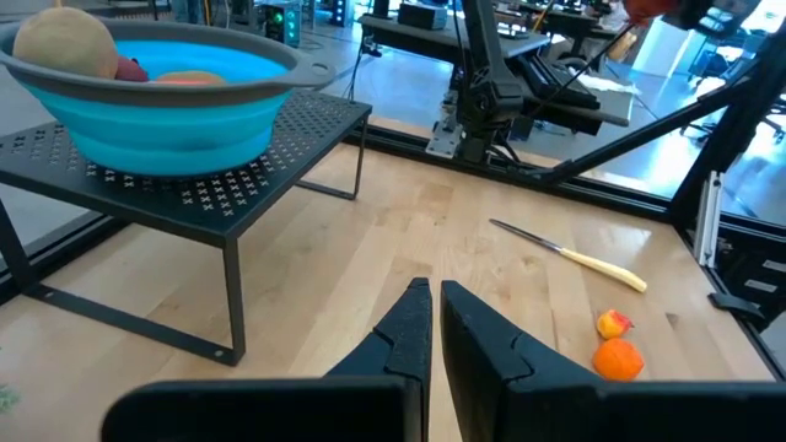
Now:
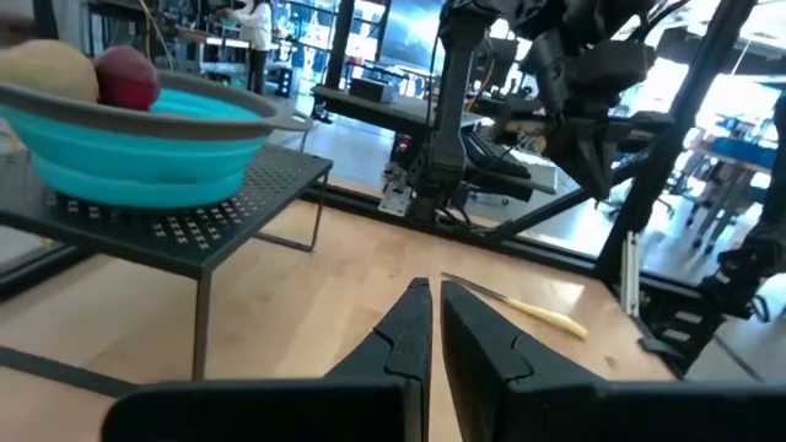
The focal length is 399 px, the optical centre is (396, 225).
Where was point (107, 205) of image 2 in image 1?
[138, 174]
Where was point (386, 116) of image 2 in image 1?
[438, 44]
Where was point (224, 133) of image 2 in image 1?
[235, 96]
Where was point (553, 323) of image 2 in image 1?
[609, 275]
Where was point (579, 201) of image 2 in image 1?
[654, 137]
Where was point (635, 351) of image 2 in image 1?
[704, 308]
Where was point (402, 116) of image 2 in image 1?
[455, 43]
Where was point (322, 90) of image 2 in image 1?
[370, 20]
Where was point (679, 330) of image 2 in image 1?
[764, 281]
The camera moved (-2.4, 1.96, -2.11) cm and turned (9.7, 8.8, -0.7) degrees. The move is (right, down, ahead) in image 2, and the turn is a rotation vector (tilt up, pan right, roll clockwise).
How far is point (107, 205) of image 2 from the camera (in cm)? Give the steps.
Same point in image 1: (138, 174)
Lens distortion: small
Without the rotation = (138, 174) rotated by (-9.7, -8.8, 0.7) degrees = (44, 236)
Parallax in x = 44 − 107 = -63 px
Pixels from centre = 44 − 396 = -352 px
Depth = (focal length × move right − pixels from centre × move ahead) / parallax = (399 × (-2.4) − (-352) × (-2.11)) / (-63) = (-957.6 − 742.72) / (-63) = -1700.32 / (-63) = 27.0 cm
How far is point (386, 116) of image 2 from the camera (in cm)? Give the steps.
Same point in image 1: (438, 44)
Lens distortion: small
Without the rotation = (438, 44) rotated by (-9.7, -8.8, 0.7) degrees = (377, 121)
Parallax in x = 377 − 386 = -9 px, too small to triangulate
Depth by eye ≈ 118.7 cm
